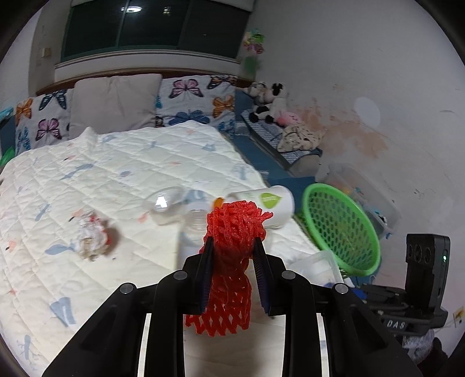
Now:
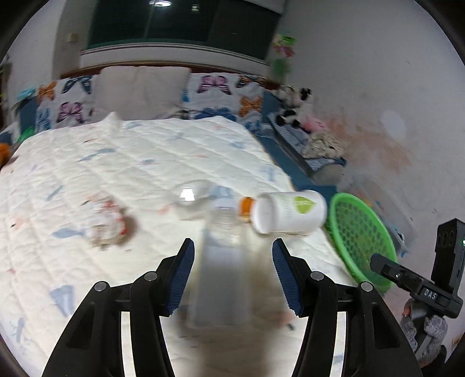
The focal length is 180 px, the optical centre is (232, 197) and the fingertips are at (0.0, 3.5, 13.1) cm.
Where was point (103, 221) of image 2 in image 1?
[89, 234]
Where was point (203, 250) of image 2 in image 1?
[179, 251]
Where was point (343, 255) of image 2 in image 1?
[320, 244]
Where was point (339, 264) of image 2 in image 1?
[316, 253]
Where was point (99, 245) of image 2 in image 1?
[87, 256]
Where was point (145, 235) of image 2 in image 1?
[127, 243]
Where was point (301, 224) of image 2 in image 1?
[270, 219]
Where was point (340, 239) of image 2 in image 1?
[315, 229]
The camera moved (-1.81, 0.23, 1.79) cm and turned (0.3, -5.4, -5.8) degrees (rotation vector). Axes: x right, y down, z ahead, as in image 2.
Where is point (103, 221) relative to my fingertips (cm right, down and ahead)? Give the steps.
Same point in image 1: (89, 234)
Lens distortion: too large to triangulate
Estimated depth ~ 15.4 cm
Right of the camera ~ -13.6 cm
Down from the camera ~ 2.6 cm
From the fingertips = (right, down, depth) - fingertips = (-13.6, 2.6, 15.4) - (0.0, 3.5, 13.1) = (-13.6, -0.9, 2.3) cm
Is that point where the fingertips would close? no
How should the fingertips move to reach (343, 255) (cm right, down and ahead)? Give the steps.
Same point in image 1: (320, 244)
Lens distortion: too large to triangulate
Estimated depth ~ 25.6 cm
Right of the camera ~ 19.5 cm
Down from the camera ~ 10.3 cm
From the fingertips = (right, down, depth) - fingertips = (19.5, 10.3, 25.6) - (0.0, 3.5, 13.1) = (19.5, 6.8, 12.5) cm
Is that point where the fingertips would close? no
